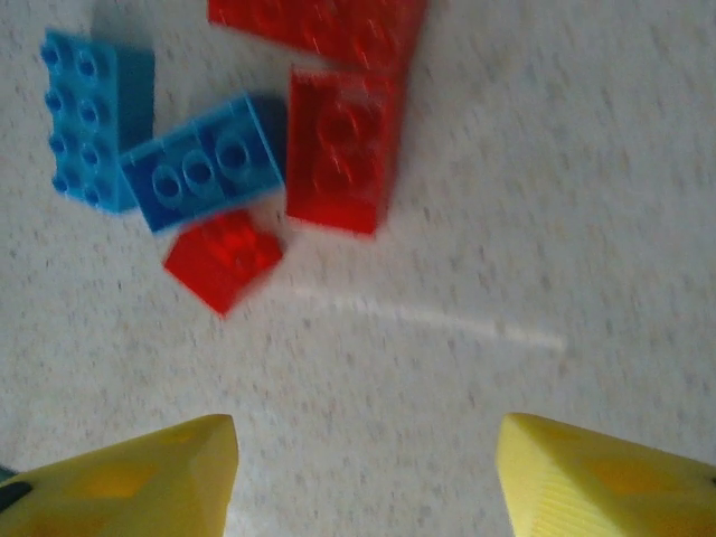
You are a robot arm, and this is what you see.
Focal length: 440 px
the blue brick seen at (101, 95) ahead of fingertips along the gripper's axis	10.3 centimetres
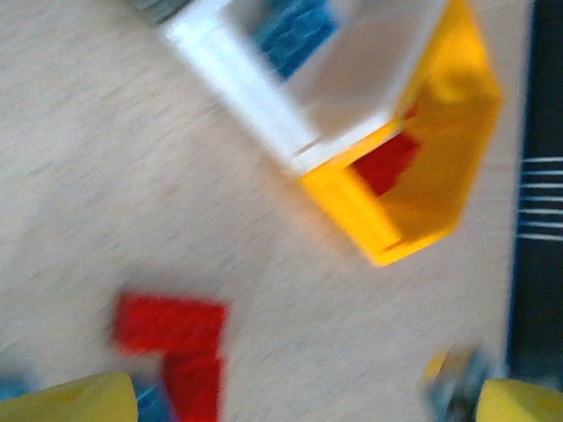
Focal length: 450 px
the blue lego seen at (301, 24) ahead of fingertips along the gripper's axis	23.2 centimetres
